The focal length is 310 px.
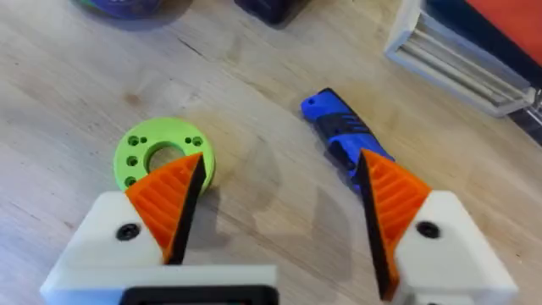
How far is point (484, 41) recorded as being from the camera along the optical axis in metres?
0.365

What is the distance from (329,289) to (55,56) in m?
0.360

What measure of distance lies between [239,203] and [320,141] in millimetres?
115

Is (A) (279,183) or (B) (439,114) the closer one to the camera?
(A) (279,183)

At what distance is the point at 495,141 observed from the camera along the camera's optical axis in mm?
410

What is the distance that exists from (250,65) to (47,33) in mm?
208

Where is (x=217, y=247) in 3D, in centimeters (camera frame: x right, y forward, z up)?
(-5.5, 29.7, -9.6)

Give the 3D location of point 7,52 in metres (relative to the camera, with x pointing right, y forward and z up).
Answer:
(-0.259, 0.299, 0.093)

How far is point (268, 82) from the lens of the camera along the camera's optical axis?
1.167 feet

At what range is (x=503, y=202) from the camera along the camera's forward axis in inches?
15.25

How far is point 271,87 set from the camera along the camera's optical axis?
0.355 m

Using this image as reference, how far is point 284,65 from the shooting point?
0.366 metres

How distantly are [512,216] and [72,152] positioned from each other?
19.76 inches

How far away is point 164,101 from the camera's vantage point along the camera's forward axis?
322mm

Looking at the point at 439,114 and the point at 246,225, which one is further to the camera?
the point at 439,114

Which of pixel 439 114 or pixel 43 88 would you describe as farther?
pixel 439 114

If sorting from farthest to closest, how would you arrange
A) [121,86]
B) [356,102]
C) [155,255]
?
[356,102] → [121,86] → [155,255]

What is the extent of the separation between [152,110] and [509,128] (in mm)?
457

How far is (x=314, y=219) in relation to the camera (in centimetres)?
32.7

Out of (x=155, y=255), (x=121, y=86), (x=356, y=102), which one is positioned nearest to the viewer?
(x=155, y=255)

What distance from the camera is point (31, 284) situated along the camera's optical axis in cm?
25.7

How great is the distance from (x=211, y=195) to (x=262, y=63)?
0.529 ft

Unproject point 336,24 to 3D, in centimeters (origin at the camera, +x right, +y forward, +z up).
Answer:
(8.0, 40.1, 16.0)
